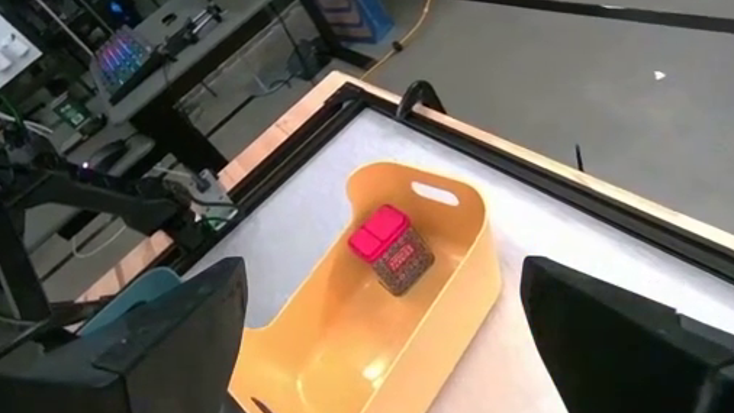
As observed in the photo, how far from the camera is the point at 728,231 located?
1245 mm

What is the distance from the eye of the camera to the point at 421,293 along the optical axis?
0.53 metres

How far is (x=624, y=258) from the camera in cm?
46.0

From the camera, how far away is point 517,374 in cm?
43.9

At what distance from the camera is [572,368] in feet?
0.30

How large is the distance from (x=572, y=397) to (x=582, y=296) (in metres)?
0.02

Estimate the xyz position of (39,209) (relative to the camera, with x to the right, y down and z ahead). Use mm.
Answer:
(-806, 8, 1112)

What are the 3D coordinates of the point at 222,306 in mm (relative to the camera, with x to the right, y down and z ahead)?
(-27, 19, 88)

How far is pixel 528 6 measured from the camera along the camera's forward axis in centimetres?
227.3

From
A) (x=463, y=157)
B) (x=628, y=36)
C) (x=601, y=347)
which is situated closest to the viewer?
(x=601, y=347)

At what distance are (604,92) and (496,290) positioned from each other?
59.96 inches

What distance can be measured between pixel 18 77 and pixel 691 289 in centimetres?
354.2

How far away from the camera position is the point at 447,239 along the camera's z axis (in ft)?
1.77

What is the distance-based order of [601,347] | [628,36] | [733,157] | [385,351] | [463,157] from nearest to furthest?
[601,347]
[385,351]
[463,157]
[733,157]
[628,36]

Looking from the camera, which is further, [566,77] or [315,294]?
[566,77]

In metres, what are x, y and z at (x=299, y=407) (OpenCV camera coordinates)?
(-0.072, 0.213, 0.499)

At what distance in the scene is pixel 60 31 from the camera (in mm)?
2951

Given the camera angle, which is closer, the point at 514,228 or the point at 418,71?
the point at 514,228

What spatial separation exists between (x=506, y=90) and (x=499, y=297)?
1632 millimetres

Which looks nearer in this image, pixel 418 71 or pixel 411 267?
pixel 411 267

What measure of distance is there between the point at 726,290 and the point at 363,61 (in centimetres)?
246.0

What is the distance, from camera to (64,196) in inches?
19.20

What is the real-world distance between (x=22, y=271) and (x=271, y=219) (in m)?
0.42
